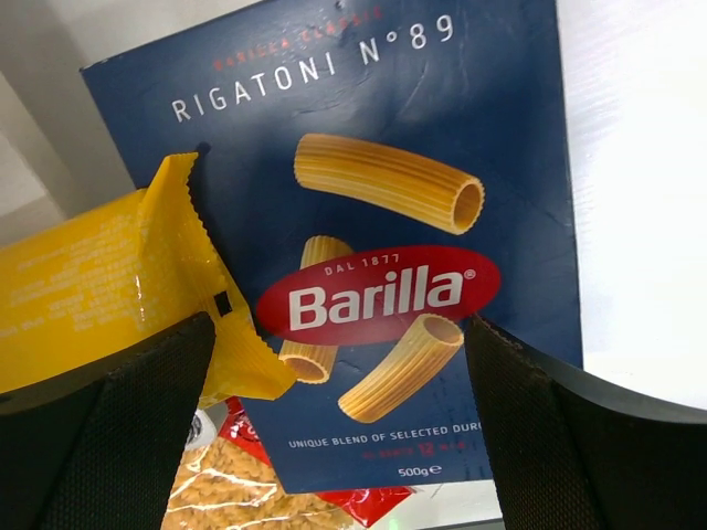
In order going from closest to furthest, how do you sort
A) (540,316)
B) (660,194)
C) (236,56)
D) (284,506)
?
(236,56) → (540,316) → (660,194) → (284,506)

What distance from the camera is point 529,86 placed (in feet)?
0.396

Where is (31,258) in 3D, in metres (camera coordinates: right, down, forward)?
(-0.106, -0.003, 0.141)

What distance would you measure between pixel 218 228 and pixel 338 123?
55mm

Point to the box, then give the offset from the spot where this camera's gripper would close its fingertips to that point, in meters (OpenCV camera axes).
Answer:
(375,209), offset (0.013, -0.036, -0.010)

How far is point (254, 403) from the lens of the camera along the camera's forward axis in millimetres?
183

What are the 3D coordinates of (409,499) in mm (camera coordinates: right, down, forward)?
(40, 166, 311)

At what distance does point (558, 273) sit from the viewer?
0.143 m

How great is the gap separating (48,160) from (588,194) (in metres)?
0.231

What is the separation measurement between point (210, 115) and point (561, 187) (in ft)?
0.361

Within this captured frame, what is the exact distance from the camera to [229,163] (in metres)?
0.139

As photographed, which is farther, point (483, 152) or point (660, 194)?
point (660, 194)

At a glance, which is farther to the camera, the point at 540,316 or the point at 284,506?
the point at 284,506

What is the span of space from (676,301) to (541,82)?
0.166 m

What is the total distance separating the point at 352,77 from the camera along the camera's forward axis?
12.5 cm

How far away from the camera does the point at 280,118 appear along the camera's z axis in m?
0.132

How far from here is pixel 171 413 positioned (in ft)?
0.369

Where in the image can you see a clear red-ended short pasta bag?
[238, 493]

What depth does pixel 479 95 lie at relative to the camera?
4.85 inches
